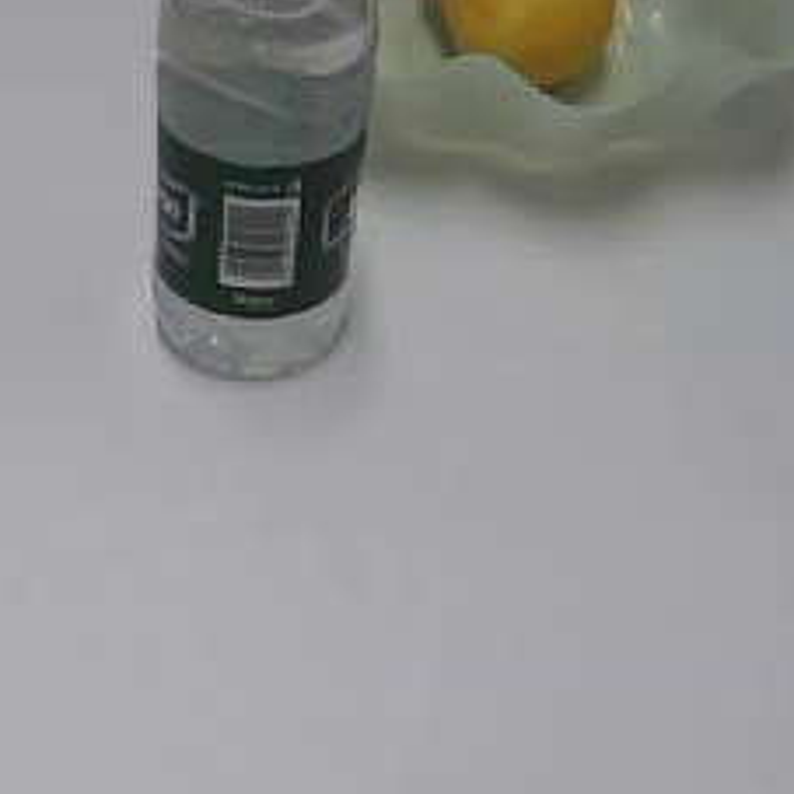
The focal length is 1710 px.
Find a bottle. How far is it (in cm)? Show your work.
Pixel: (267, 5)
Edge pixels: (158, 83), (371, 87)
Size in the image = sqrt((371 - 158)^2 + (87 - 83)^2) = 213 px
Physical size ≈ 5.6 cm
Distance from the camera = focal length * physical size / size in the image = 1710 * 5.6 / 213 = 45.0 cm
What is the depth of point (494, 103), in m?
0.549
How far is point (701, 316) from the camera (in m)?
0.535
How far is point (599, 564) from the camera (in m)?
0.462
